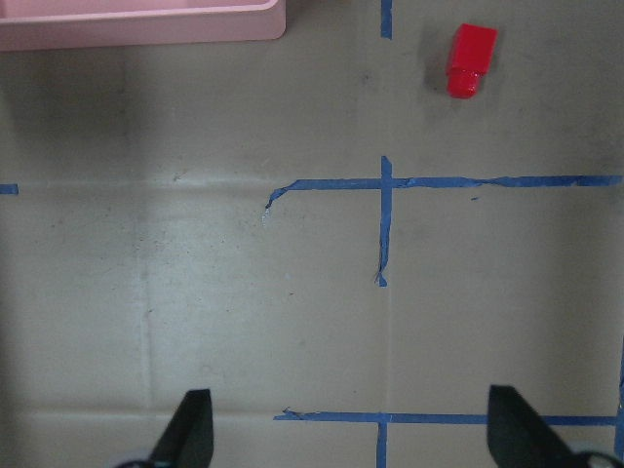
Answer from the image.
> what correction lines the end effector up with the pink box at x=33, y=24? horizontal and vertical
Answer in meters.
Jog 0.233 m to the left and 0.200 m up.
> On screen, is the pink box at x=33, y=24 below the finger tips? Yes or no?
No.
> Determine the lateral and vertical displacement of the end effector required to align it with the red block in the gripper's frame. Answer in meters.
0.124 m to the right and 0.194 m up to line up with the red block.
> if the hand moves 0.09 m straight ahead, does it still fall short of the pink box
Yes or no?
yes
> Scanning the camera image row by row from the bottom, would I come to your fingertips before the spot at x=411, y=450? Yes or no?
No.
